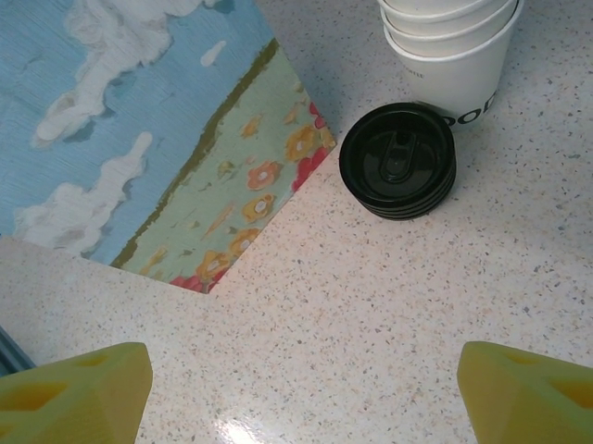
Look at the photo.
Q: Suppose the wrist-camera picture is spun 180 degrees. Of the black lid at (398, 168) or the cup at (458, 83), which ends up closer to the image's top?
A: the black lid
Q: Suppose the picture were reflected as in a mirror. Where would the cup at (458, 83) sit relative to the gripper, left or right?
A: left
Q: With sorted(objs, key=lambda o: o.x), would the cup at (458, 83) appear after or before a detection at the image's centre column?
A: after
